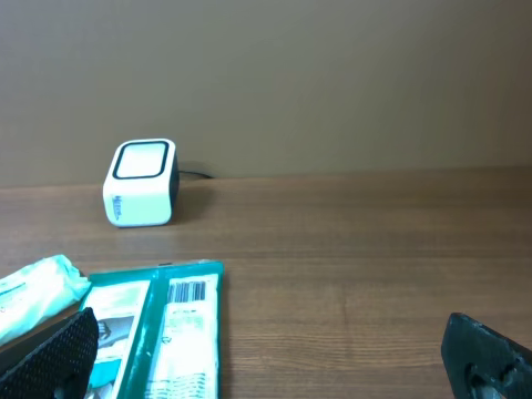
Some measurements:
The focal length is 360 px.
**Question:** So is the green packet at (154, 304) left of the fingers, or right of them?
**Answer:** left

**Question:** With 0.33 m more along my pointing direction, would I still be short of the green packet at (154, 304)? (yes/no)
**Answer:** no

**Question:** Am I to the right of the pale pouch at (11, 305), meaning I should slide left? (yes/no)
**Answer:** yes

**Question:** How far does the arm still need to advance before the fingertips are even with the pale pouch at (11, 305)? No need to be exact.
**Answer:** 0.18 m

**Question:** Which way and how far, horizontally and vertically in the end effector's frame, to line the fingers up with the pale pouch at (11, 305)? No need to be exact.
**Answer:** left: 0.24 m, down: 0.15 m

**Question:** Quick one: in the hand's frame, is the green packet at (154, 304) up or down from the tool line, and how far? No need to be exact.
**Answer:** down: 0.16 m

